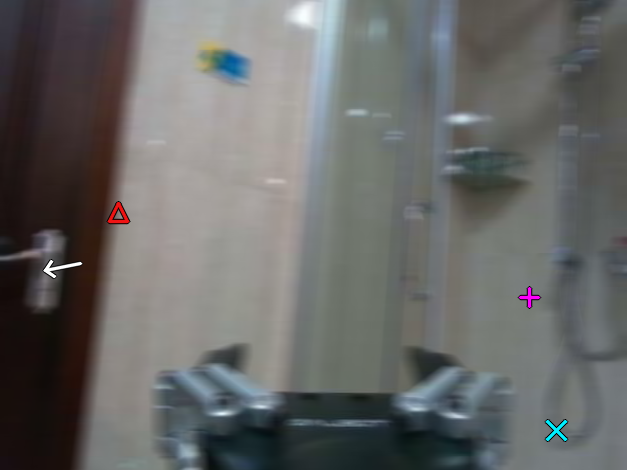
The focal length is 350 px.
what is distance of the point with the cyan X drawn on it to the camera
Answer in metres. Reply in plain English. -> Approximately 1.165 metres.
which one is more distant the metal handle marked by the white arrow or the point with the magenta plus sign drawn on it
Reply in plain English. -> It's the point with the magenta plus sign drawn on it.
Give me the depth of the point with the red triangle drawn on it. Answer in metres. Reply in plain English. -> Somewhere near 0.813 metres.
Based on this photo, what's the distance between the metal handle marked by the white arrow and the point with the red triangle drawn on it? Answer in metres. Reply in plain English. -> Close to 0.200 metres.
